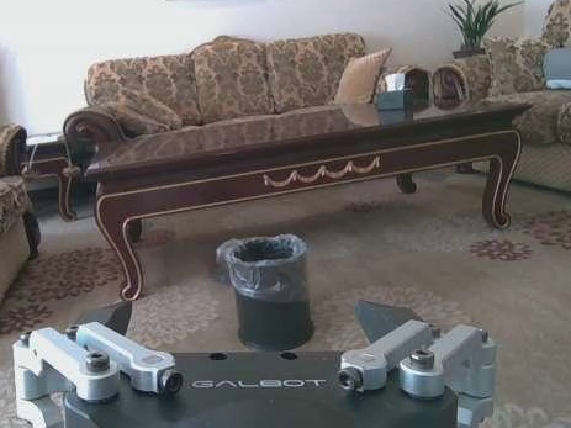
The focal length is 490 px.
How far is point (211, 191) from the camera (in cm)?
175.8
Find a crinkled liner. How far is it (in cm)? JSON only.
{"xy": [267, 267], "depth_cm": 129.7}
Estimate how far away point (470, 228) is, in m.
2.060
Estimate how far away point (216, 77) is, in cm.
346.1
